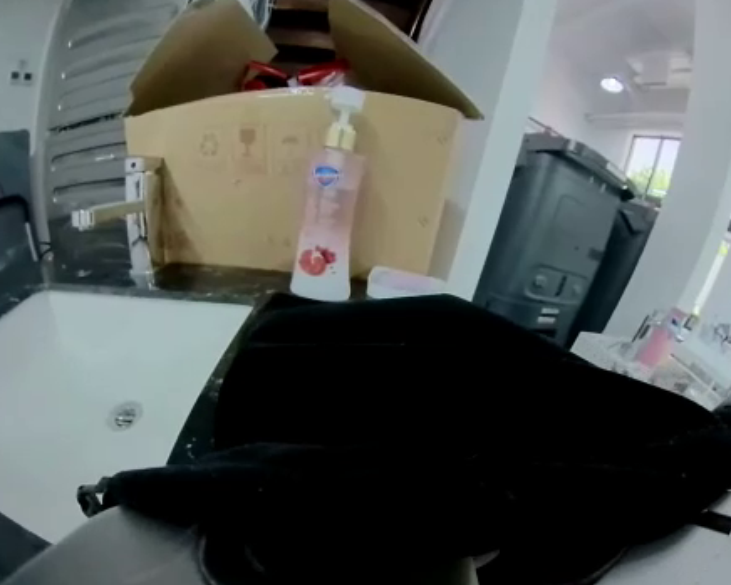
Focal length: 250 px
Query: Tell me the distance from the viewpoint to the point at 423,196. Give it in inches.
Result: 14.7 inches
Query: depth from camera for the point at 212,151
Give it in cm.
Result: 33.4 centimeters
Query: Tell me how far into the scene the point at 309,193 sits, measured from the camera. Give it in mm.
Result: 306 millimeters
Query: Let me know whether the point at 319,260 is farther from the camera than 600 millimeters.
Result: no
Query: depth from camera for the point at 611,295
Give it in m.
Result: 0.836 meters
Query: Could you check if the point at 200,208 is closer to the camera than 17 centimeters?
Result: no
